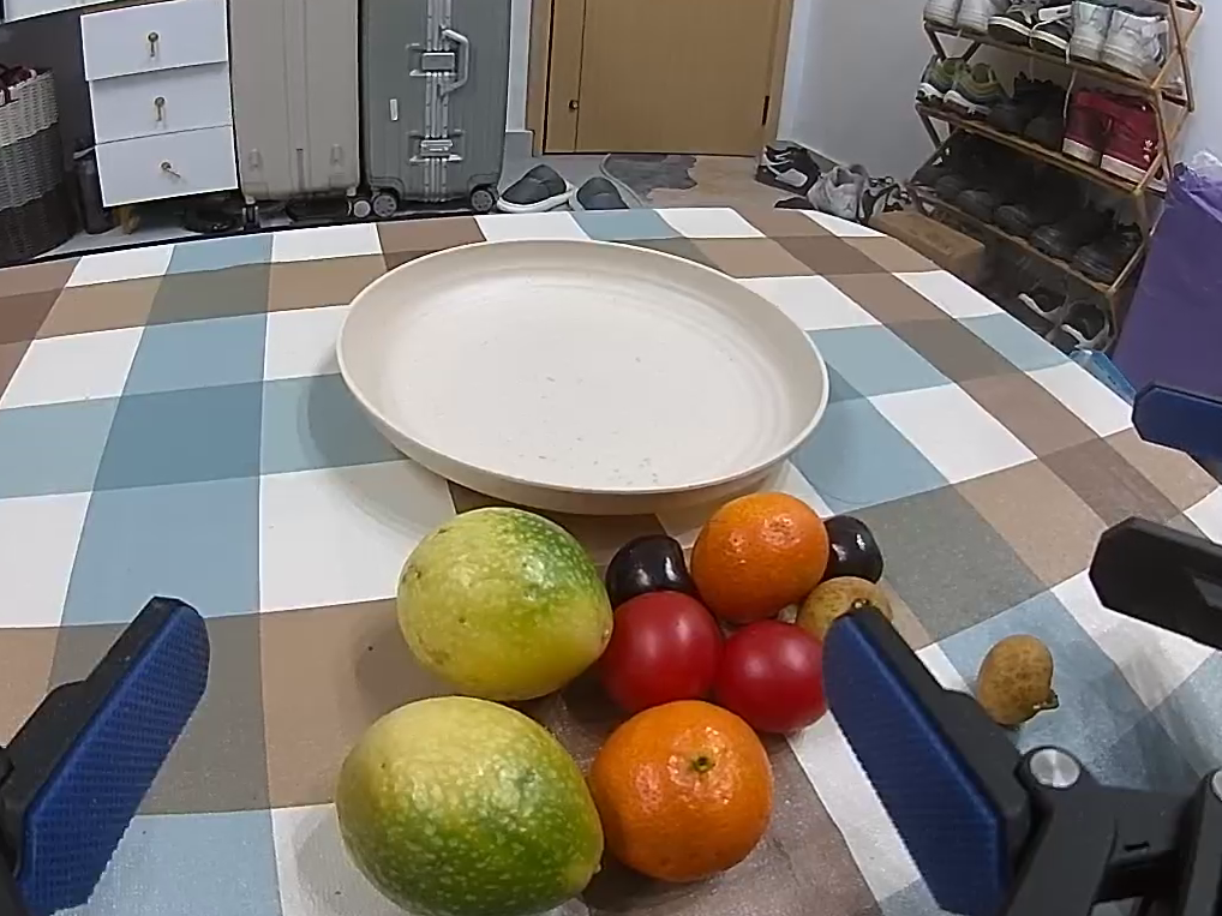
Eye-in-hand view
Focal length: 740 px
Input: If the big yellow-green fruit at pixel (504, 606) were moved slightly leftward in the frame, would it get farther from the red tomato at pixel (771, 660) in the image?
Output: yes
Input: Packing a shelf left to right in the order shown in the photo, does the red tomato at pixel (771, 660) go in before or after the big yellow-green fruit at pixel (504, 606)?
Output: after
